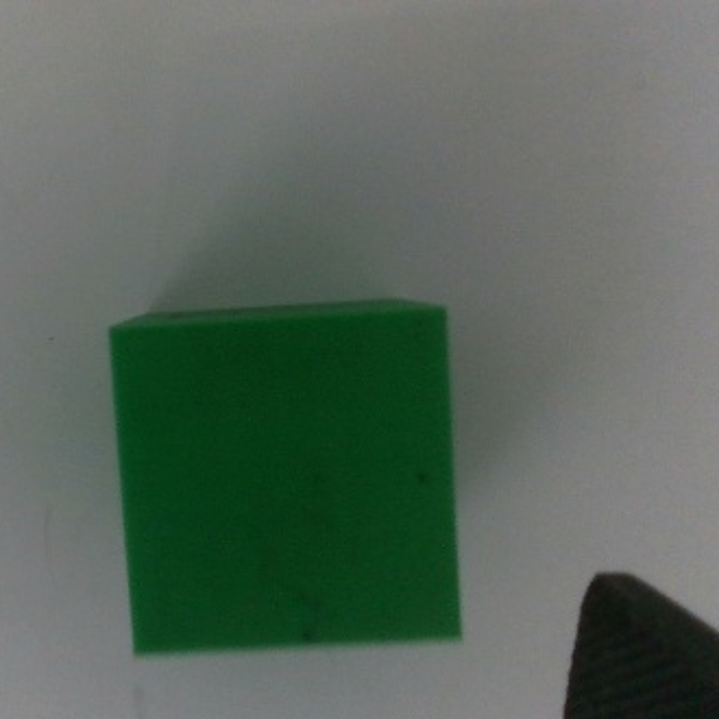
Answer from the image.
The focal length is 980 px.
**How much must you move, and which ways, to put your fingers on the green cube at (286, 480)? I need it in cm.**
0.4 to the right / 0.7 up / 3.3 forward

